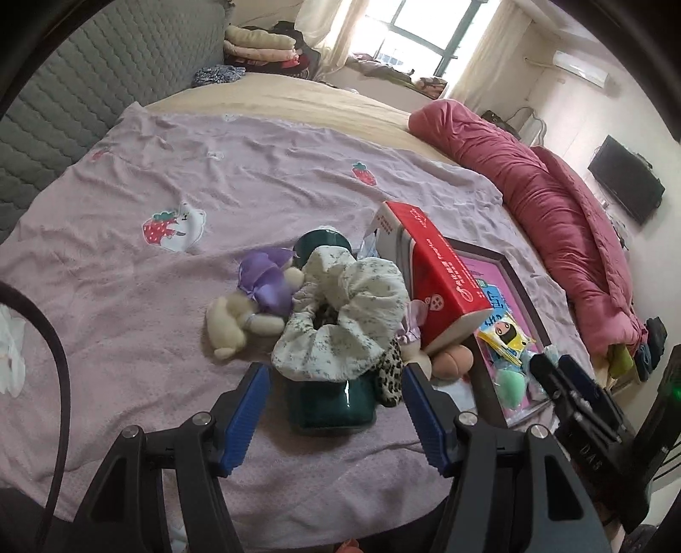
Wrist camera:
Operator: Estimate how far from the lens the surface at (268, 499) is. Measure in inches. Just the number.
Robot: 6.0
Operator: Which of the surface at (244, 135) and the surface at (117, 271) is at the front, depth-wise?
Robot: surface at (117, 271)
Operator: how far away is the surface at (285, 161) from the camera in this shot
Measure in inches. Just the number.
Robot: 17.3
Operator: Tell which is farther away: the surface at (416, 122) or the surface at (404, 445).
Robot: surface at (416, 122)
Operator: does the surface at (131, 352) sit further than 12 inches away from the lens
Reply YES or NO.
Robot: NO
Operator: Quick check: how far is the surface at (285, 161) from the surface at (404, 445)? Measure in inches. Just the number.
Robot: 19.1
